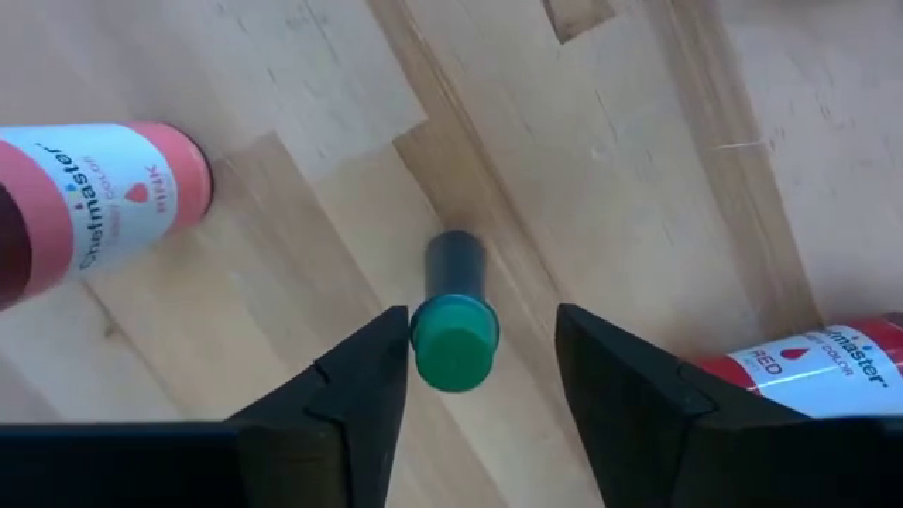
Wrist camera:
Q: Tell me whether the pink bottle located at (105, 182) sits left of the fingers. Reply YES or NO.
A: YES
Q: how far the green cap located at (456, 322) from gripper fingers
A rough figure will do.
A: Right now, the green cap located at (456, 322) is 2 cm from the gripper tips.
